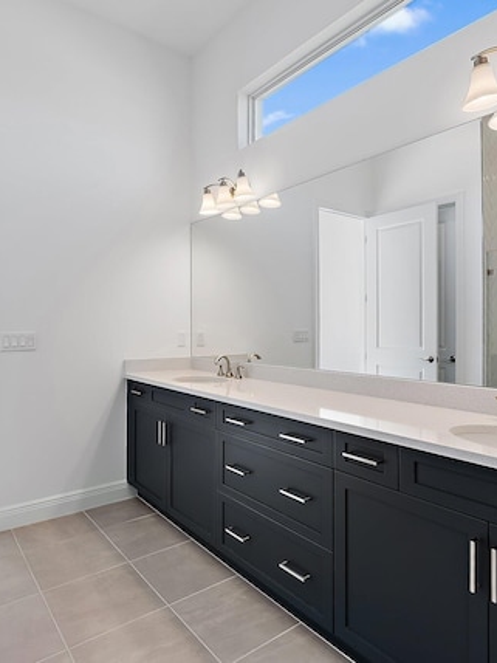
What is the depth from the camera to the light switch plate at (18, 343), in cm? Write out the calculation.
Edges: (0, 342), (36, 341)
Actual size across the view ~ 21.7 cm
Size in pixels = sqrt((36 - 0)**2 + (342 - 341)**2) = 36 px
Focal length ~ 460 px
Distance from the camera = focal length * actual size / size in pixels = 460 * 21.7 / 36 = 277.3 cm
